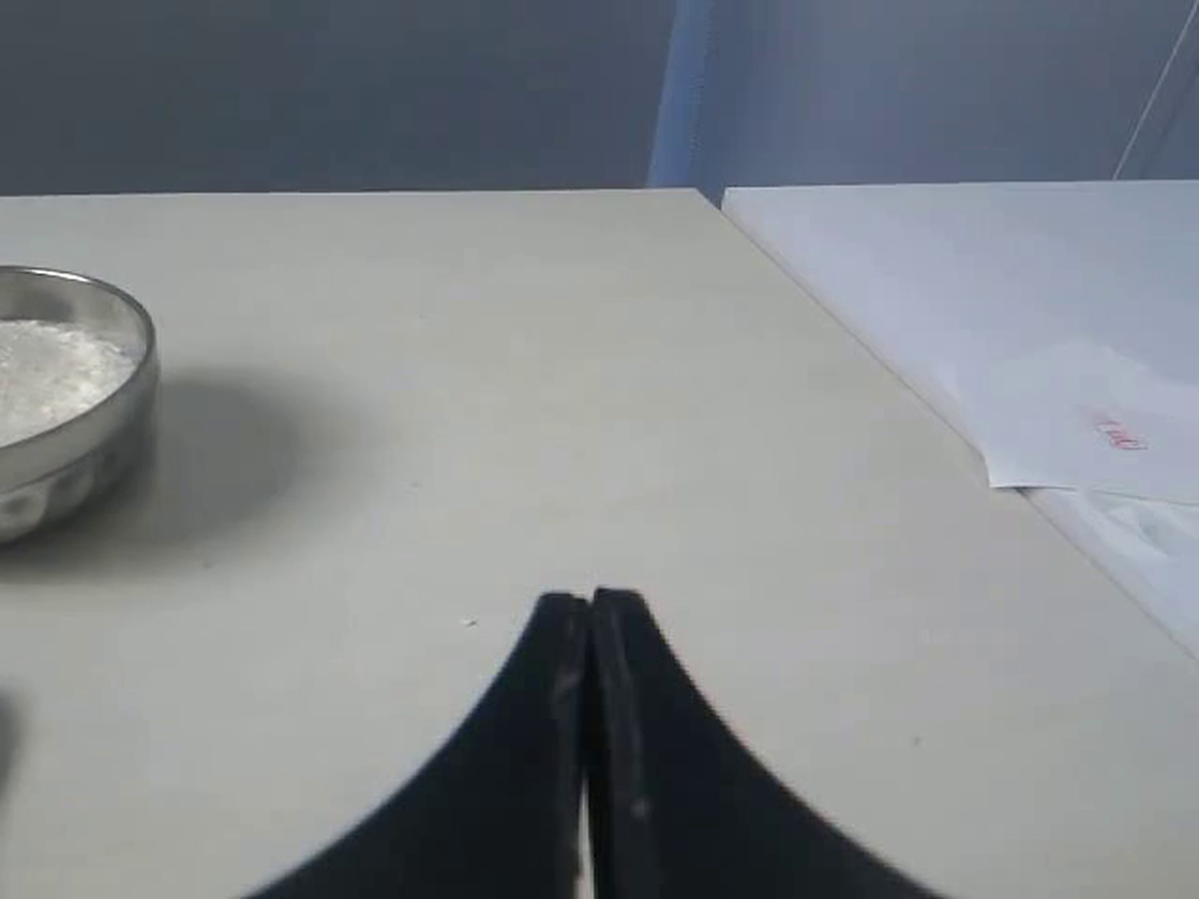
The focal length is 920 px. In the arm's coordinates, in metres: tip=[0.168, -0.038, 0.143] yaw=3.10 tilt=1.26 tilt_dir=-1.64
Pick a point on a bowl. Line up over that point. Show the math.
Bowl: pixel (57, 401)
Where the gripper would land: below the image
Error right in the image ≈ -0.196 m
Error up in the image ≈ 0.213 m
Image right, in the arm's axes = (cos(yaw), sin(yaw)) = (cos(3.10), sin(3.10)) = (-0.999, 0.042)
Image up, in the arm's axes = (-sin(yaw), cos(yaw)) = (-0.042, -0.999)
Move = error right × image right + error up × image up = -0.196 × (-0.999, 0.042) + 0.213 × (-0.042, -0.999) = (0.187, -0.221) m
New position = tip + move = (0.168, -0.038) + (0.187, -0.221) = (0.355, -0.259) m
Length of the move = √(0.187² + (-0.221)²) = 0.289 m
Lined up already (within 0.02 m)? 0.289 ≥ 0.02, so no
